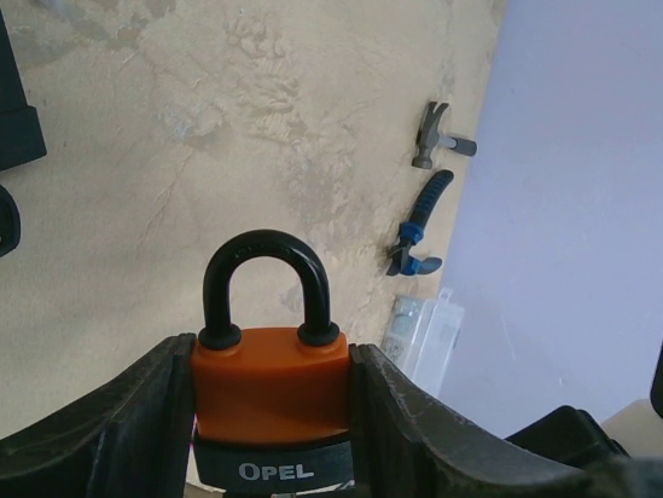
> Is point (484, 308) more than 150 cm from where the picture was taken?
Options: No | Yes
No
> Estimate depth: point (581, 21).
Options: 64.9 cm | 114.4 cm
64.9 cm
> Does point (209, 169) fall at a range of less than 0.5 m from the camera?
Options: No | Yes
Yes
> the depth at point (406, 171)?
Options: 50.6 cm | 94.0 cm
50.6 cm
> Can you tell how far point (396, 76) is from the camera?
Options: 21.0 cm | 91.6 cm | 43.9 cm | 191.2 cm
43.9 cm
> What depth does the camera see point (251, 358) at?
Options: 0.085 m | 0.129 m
0.129 m
